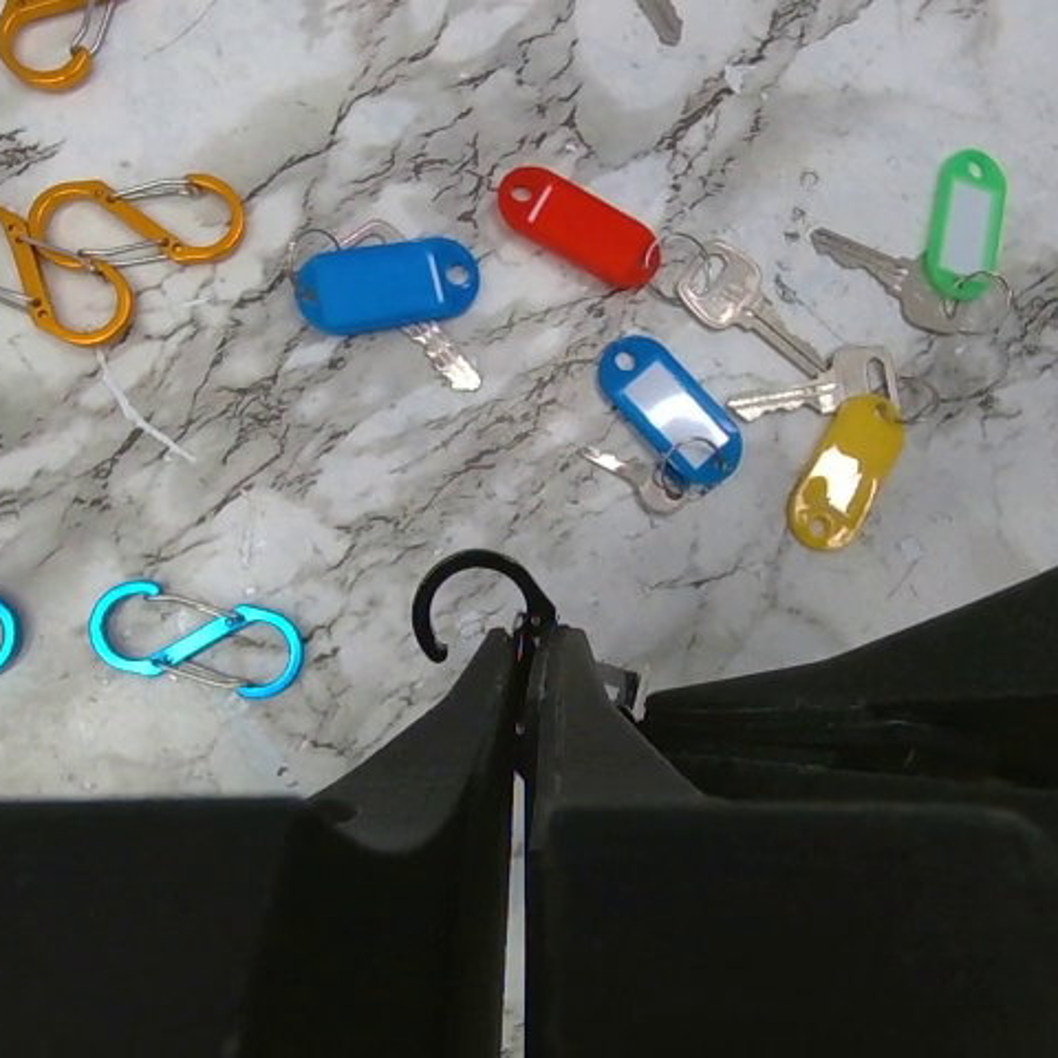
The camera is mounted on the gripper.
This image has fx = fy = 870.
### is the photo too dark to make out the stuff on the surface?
no, it's bright enough

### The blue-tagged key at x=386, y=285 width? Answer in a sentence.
I'd put it at 22 millimeters.

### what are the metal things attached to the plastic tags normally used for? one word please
unlocking

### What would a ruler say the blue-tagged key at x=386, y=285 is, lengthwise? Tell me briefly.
48 millimeters.

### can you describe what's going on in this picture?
a black gripper is holding a black hook-shaped piece over a white marbled surface with dark veins. several keys with colorful plastic tags are scattered around, and there are orange and light blue s-shaped carabiners on the left.

